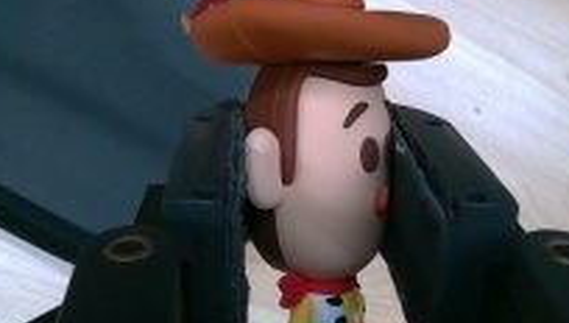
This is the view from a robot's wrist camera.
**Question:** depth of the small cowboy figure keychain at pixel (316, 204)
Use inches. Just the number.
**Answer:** 3.6

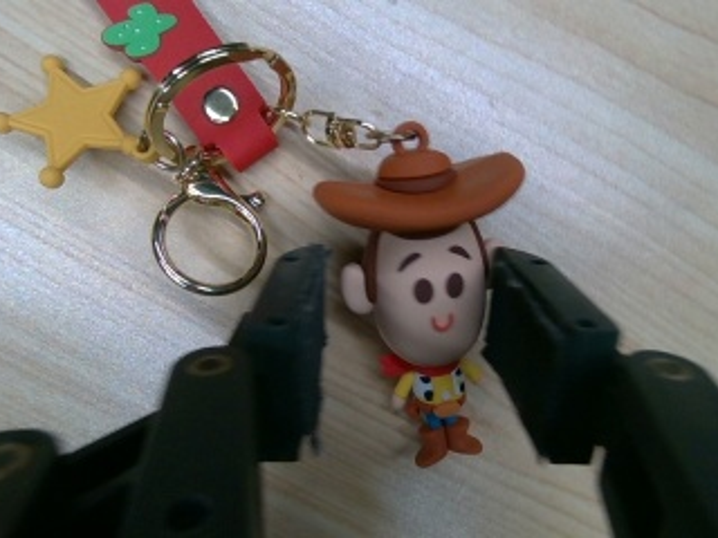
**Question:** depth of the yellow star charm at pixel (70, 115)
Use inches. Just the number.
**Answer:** 3.9

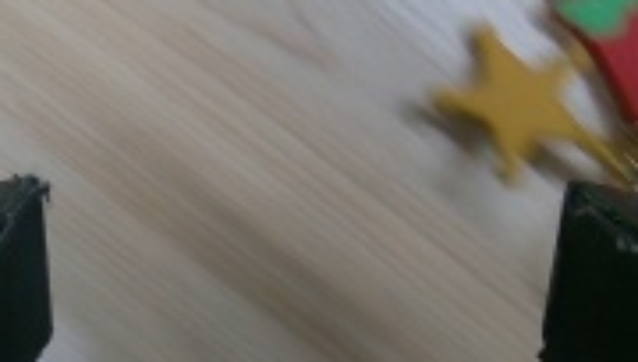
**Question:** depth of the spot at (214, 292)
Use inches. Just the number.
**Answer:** 5.3

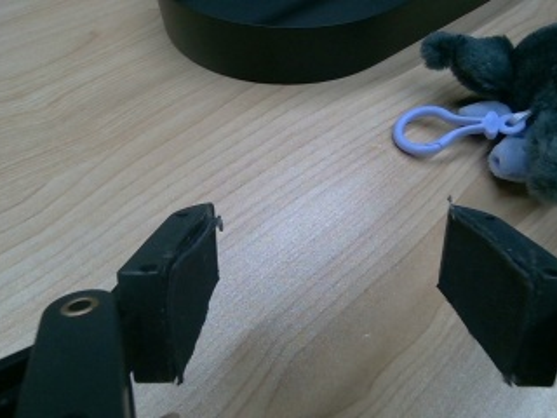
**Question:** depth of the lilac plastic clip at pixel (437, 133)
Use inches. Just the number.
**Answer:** 6.8

